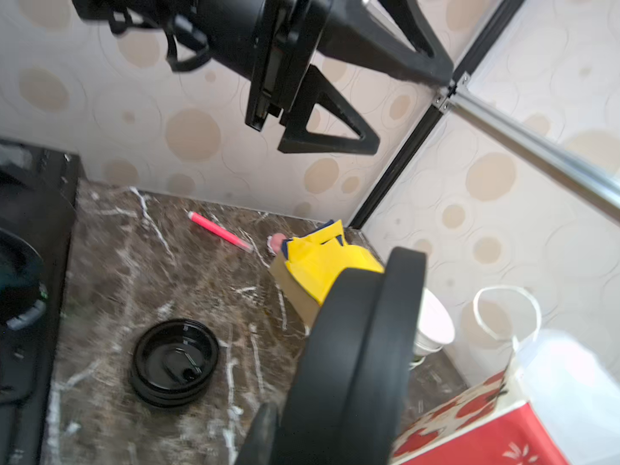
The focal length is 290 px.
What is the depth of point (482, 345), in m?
0.65
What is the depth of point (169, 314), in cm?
39.8
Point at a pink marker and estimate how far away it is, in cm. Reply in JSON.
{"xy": [198, 219], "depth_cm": 54.3}
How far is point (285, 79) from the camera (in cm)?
15.7
